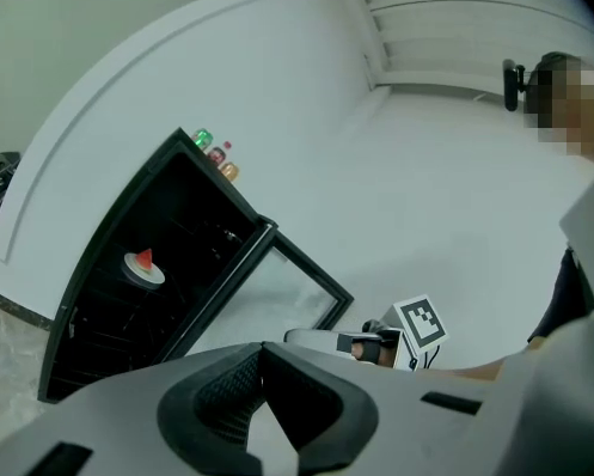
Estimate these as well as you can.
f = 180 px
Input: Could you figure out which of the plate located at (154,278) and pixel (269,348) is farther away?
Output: the plate located at (154,278)
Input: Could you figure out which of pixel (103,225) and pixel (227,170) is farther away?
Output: pixel (227,170)
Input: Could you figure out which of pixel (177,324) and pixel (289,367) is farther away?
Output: pixel (177,324)
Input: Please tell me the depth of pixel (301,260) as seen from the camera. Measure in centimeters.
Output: 58.7 centimeters
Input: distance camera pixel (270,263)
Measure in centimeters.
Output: 59.7 centimeters
